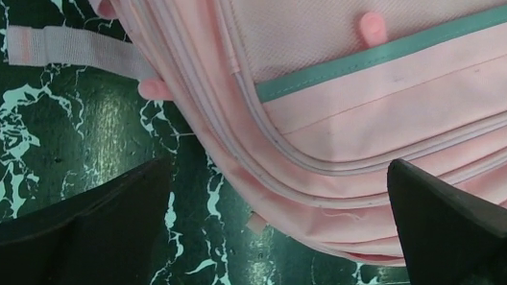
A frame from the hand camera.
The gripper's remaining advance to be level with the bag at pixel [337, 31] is 0.078 m.
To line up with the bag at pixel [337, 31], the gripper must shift right.
